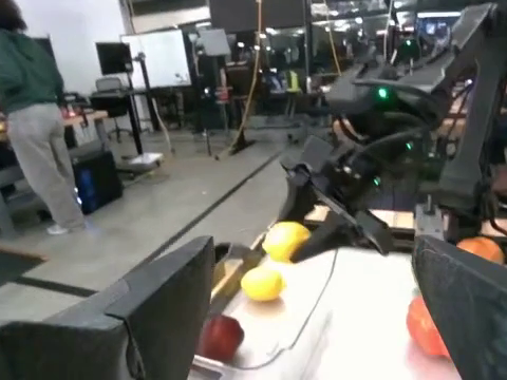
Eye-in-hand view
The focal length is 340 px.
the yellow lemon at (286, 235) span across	1.7 in
